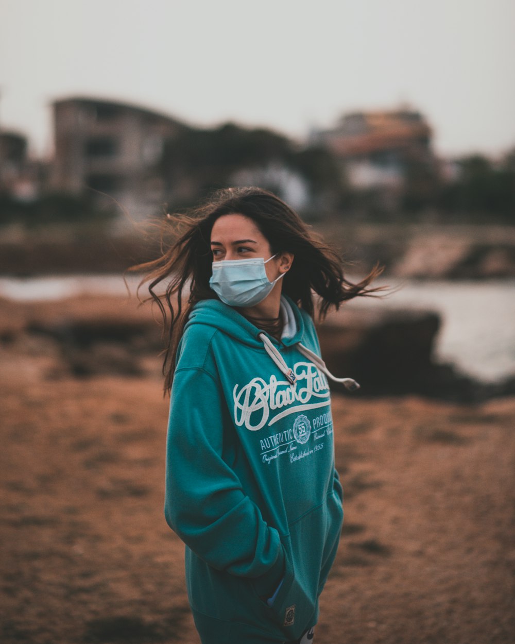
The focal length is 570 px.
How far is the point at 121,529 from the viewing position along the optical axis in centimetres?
415

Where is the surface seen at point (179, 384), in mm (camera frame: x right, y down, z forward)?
(-216, 172, 1588)

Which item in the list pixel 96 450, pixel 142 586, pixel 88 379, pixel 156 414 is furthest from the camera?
pixel 88 379

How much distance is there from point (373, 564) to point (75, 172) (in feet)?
161

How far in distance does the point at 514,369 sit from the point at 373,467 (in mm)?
6588

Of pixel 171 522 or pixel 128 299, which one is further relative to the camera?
pixel 128 299

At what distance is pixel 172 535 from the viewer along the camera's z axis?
13.5ft

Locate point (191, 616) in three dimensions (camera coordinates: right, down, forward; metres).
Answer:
(-0.36, 1.60, 3.11)

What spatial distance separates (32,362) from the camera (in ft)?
31.3

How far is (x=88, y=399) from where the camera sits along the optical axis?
7.45 m

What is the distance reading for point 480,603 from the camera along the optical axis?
3213 mm

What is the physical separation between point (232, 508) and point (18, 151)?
65944 mm

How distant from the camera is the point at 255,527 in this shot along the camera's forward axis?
5.14ft

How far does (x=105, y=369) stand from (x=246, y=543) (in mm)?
8804

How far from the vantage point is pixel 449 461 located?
215 inches

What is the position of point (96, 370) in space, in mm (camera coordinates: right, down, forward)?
(-2762, 826, 9852)

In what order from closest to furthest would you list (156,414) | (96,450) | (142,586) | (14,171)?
(142,586), (96,450), (156,414), (14,171)

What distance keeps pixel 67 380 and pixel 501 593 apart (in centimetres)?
684

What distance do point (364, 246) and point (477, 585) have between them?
28.5 metres

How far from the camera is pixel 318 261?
2.12m

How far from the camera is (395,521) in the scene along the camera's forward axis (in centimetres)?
433

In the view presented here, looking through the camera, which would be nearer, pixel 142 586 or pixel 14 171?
pixel 142 586

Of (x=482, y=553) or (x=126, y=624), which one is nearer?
(x=126, y=624)
